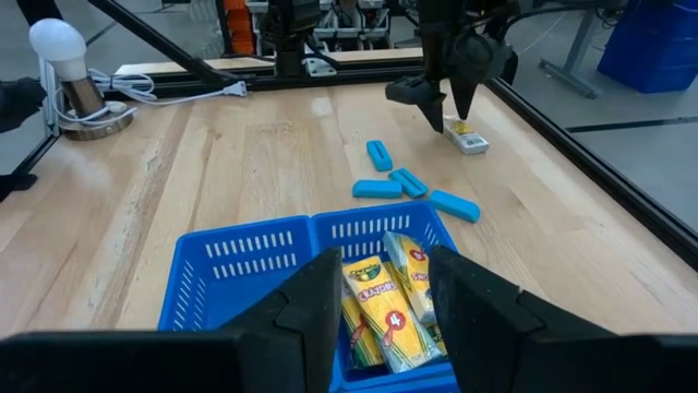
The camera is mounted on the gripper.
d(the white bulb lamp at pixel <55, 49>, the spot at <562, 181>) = 0.697 meters
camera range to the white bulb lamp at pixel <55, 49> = 0.472 meters
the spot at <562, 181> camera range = 0.449 meters
